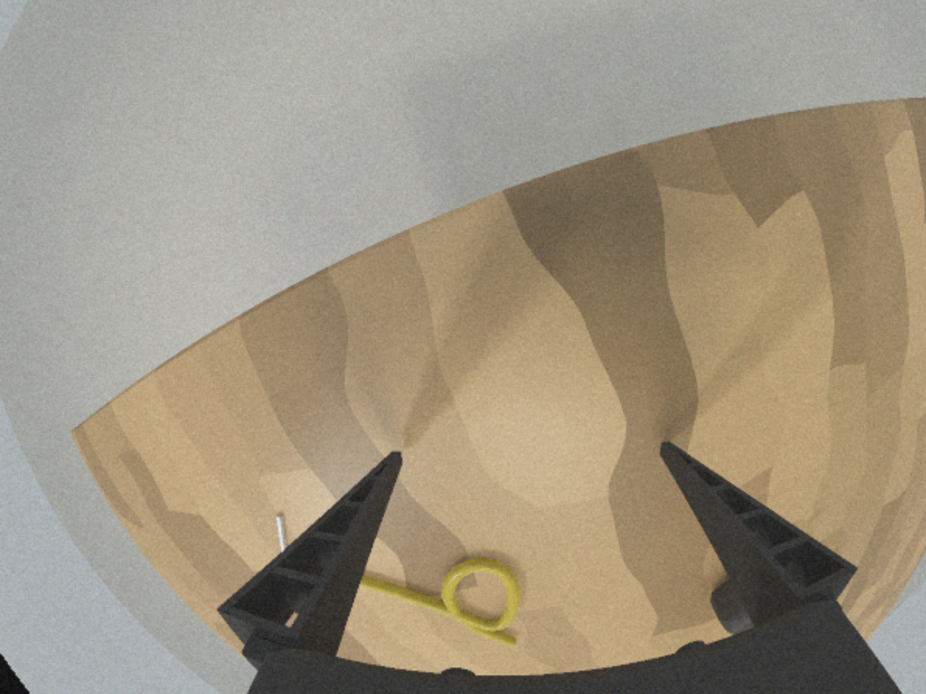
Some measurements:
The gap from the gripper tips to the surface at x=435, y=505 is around 5 cm.
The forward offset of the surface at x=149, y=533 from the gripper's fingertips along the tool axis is 1 cm.
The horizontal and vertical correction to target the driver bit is 12 cm left and 6 cm down.
